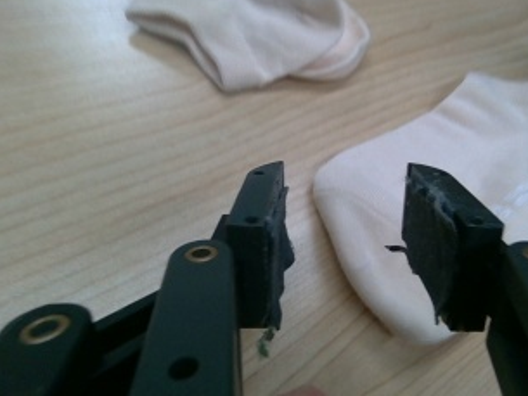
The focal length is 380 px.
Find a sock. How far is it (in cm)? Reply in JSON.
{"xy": [264, 30], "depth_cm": 17.1}
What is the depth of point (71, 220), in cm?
11.8
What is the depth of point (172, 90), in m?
0.16
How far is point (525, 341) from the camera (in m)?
0.06
